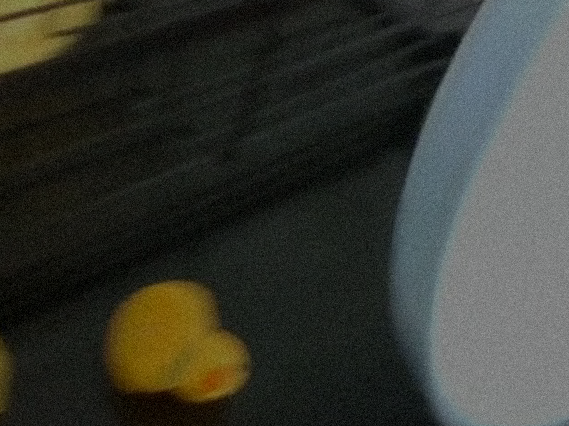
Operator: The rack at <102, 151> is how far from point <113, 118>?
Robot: 2.7 centimeters
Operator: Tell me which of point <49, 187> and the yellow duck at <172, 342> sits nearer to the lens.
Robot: the yellow duck at <172, 342>
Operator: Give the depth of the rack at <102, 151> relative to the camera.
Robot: 52.7 centimeters
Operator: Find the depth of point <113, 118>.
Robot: 54.8 centimeters
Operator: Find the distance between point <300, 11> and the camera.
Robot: 66.9 centimeters
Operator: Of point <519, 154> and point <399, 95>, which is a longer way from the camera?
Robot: point <399, 95>
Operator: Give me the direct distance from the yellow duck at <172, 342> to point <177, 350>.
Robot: 0.4 centimeters
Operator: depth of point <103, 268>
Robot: 49.3 centimeters
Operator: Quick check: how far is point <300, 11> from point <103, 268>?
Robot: 24.7 centimeters
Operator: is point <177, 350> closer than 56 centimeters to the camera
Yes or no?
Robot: yes
